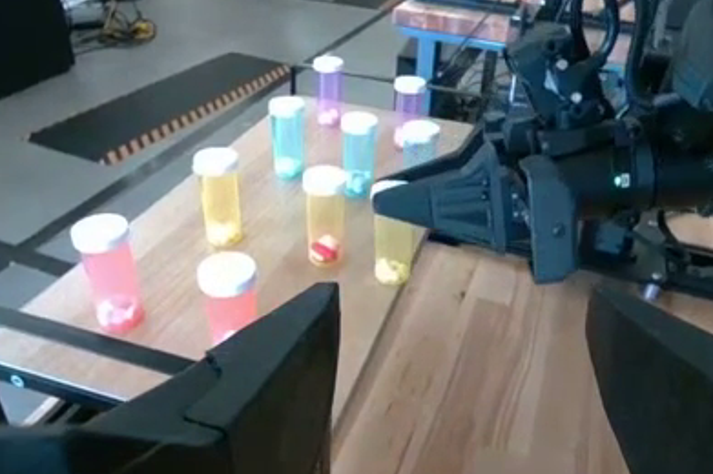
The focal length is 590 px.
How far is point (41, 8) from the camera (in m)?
3.160
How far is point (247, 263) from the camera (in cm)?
28.5
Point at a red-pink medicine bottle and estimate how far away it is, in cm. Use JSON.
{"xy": [99, 234], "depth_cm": 29.6}
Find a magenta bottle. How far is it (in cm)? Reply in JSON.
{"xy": [327, 66], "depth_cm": 54.9}
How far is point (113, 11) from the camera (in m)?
4.057
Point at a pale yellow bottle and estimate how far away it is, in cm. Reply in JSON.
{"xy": [217, 159], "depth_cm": 37.5}
